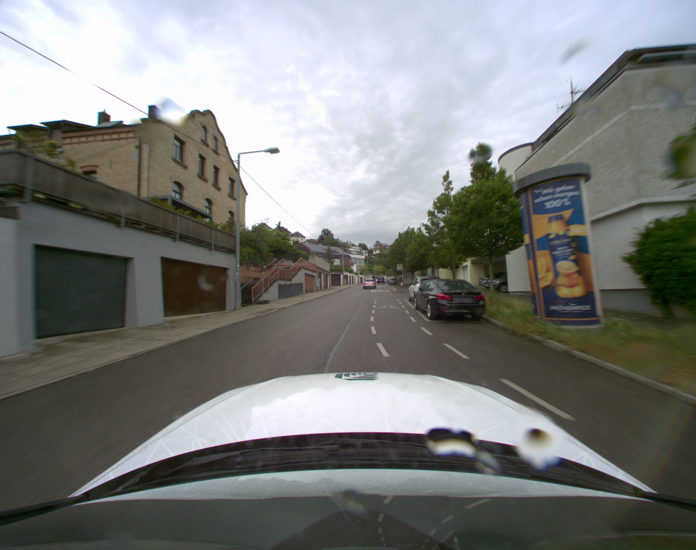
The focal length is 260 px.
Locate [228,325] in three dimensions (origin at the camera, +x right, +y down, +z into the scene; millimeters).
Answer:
(-4390, 1820, 9170)

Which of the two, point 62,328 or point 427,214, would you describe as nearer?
point 62,328

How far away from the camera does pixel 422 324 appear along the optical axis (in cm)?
819

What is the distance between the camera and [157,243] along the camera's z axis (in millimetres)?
9564

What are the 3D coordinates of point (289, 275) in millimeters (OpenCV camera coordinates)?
(-5476, 157, 22355)

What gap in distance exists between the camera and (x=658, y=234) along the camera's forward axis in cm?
733

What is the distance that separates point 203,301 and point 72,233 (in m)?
5.72

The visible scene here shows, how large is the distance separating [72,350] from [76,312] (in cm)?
201

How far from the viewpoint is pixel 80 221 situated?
7189mm

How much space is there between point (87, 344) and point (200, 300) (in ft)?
19.0

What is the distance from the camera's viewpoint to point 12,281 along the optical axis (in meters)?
5.69

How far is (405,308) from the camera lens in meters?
12.7

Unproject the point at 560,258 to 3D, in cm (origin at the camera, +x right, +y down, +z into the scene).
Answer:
(498, -35, 624)

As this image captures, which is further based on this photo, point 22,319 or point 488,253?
point 488,253

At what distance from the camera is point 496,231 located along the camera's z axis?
10173 mm

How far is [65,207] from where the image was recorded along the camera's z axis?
271 inches

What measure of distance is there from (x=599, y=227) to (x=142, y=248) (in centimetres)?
1638

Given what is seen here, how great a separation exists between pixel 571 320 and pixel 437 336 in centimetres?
309

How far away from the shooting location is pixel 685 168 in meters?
3.16

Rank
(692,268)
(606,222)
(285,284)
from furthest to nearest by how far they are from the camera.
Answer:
(285,284) → (606,222) → (692,268)

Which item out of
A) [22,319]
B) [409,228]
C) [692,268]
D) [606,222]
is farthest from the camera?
[409,228]

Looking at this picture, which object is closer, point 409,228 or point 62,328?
point 62,328

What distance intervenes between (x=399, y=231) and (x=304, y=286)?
66.6 feet
